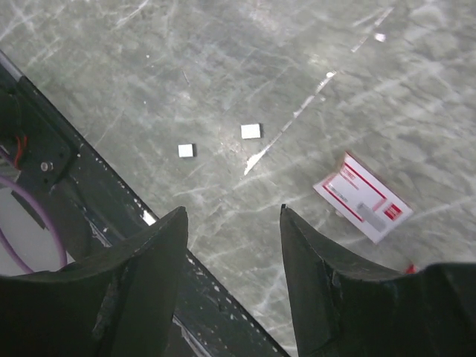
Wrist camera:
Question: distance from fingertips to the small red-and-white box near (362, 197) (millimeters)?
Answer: 128 mm

